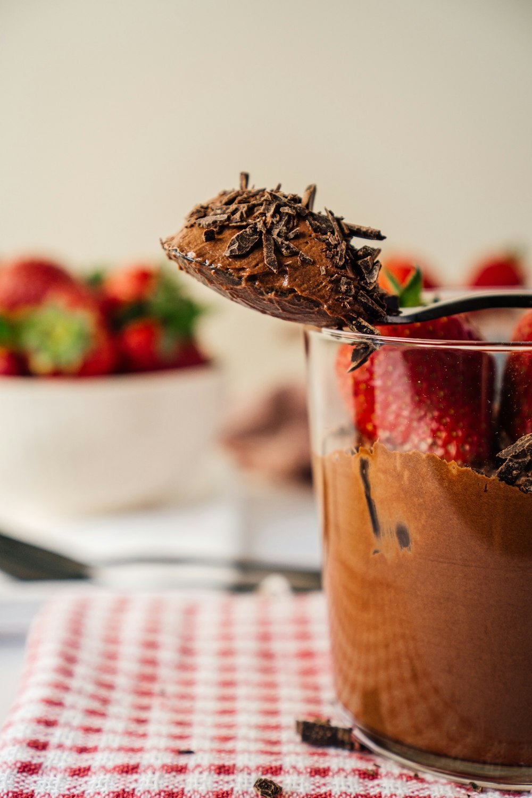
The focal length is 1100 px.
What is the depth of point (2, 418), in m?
0.388
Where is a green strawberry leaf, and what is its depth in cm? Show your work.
Location: (55, 338)
Opposite edges: (18, 342), (91, 335)
Size in pixels = √((91 − 18)² + (342 − 335)²) = 73 px
Physical size ≈ 2.6 cm
Depth = focal length × physical size / size in pixels = 1100 × 2.6 / 73 = 39.2 cm
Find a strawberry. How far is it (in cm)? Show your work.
Location: (422, 392)
Opposite edges: (335, 367), (490, 413)
Size in pixels = √((490 − 335)² + (413 − 367)²) = 162 px
Physical size ≈ 3.2 cm
Depth = focal length × physical size / size in pixels = 1100 × 3.2 / 162 = 21.7 cm
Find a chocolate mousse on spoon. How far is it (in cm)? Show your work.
Location: (284, 258)
Opposite edges: (185, 222), (394, 298)
Size in pixels = √((394 − 185)² + (298 − 222)²) = 222 px
Physical size ≈ 4.3 cm
Depth = focal length × physical size / size in pixels = 1100 × 4.3 / 222 = 21.3 cm
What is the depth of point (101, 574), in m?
0.336
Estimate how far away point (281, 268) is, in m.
0.211
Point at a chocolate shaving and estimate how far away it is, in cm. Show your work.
Location: (324, 734)
Opposite edges: (296, 726), (353, 742)
Size in pixels = √((353 − 296)² + (742 − 726)²) = 59 px
Physical size ≈ 1.3 cm
Depth = focal length × physical size / size in pixels = 1100 × 1.3 / 59 = 24.2 cm
